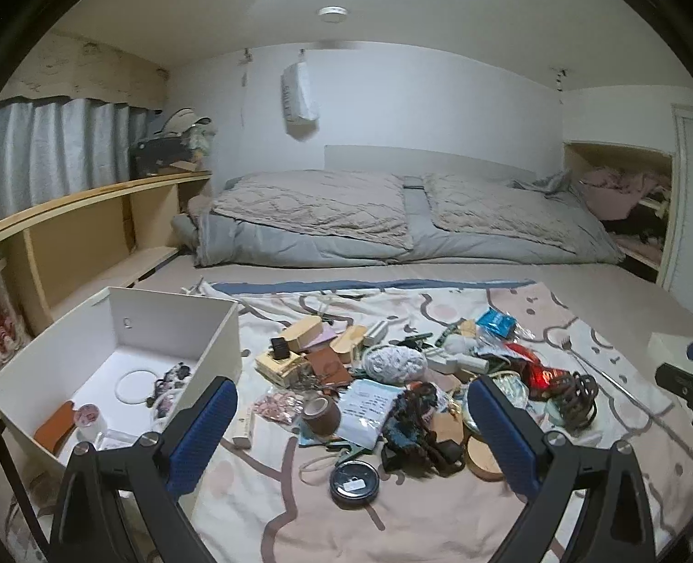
| farther of the spot at (257, 169) and the spot at (244, 468) | the spot at (257, 169) |
| Euclidean the spot at (316, 433)–the spot at (523, 243) | 0.998 m |
| the spot at (352, 527) depth value | 0.177 m |
| the spot at (468, 522) distance from viewpoint | 0.167 m |
| lens-to-spot at (316, 433) distance | 0.277 m |
| estimated 3D distance, the spot at (244, 468) to the spot at (410, 106) | 1.402 m |
| lens-to-spot at (410, 106) distance | 1.112 m |
| the spot at (523, 243) camera range | 0.908 m |
